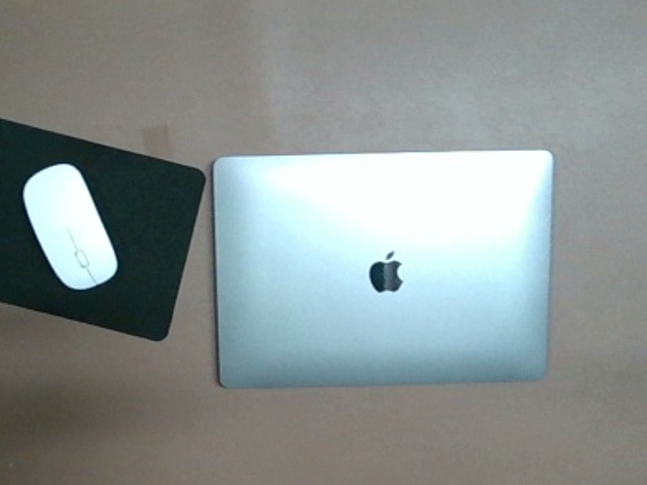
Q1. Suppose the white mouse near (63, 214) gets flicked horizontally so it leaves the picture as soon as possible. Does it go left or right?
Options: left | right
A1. left

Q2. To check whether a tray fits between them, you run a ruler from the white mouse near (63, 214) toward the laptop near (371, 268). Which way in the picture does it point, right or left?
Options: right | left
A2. right

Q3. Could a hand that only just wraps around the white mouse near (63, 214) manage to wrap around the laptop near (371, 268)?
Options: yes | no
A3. no

